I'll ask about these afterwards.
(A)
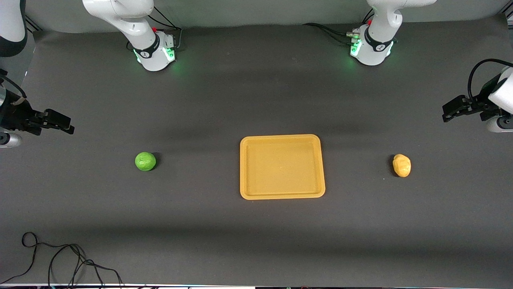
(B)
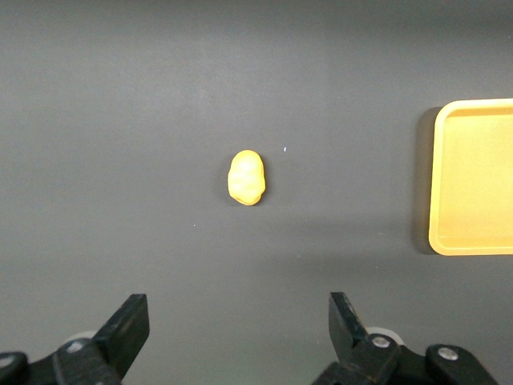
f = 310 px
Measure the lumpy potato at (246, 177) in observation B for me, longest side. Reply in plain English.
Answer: It comes to about 3.7 inches.
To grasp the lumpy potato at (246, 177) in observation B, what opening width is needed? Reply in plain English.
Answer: It measures about 2.5 inches.
